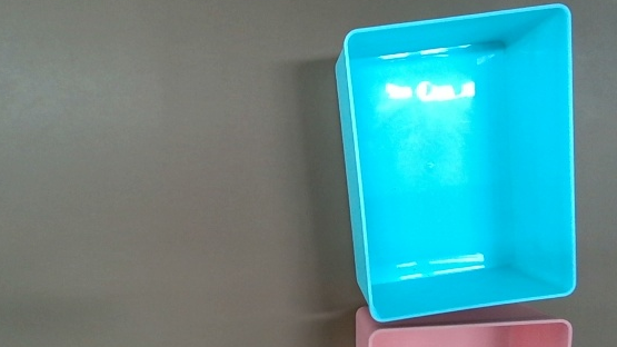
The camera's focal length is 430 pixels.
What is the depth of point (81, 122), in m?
0.540
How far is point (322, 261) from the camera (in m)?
0.574
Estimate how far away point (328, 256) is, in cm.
57.3
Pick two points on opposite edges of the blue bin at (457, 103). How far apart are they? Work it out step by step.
Real size ≈ 31.7 cm
Edges: (450, 18), (479, 306)
Size in the image = √((479 − 450)² + (306 − 18)²) = 289 px
